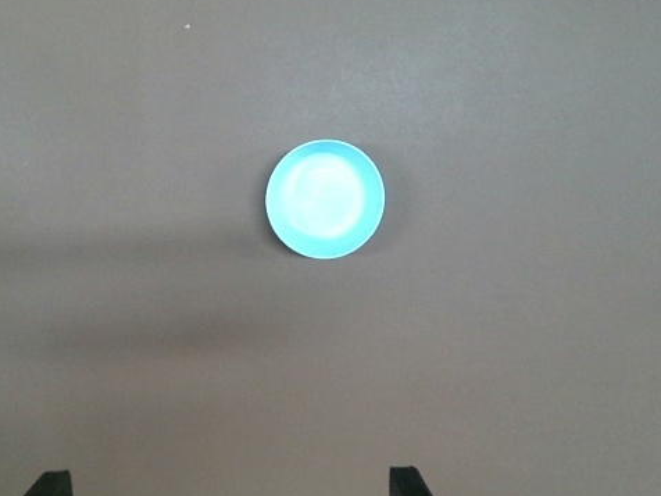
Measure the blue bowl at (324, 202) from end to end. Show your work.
True size ~ 12.5 cm
Endpoints: (282, 241), (367, 156)
Size in pixels = sqrt((367 - 282)**2 + (241 - 156)**2) = 120 px
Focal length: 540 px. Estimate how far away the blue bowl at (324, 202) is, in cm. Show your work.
Distance = focal length * true size / size in pixels = 540 * 12.5 / 120 = 56.2 cm
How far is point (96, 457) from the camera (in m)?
0.68
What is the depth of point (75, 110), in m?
0.58
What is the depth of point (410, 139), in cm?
57.0
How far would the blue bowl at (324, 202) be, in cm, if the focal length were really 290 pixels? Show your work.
Distance = focal length * true size / size in pixels = 290 * 12.5 / 120 = 30.2 cm
